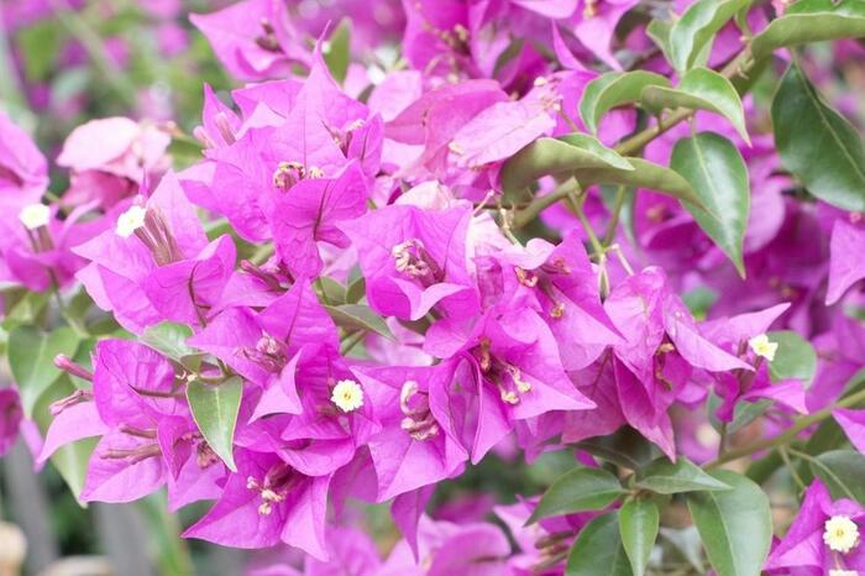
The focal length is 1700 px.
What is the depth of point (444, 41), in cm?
62.4
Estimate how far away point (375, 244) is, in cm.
48.0
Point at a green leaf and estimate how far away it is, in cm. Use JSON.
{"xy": [717, 189], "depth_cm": 54.5}
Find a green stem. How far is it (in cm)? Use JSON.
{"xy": [635, 145], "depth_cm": 55.3}
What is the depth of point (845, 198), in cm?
56.8
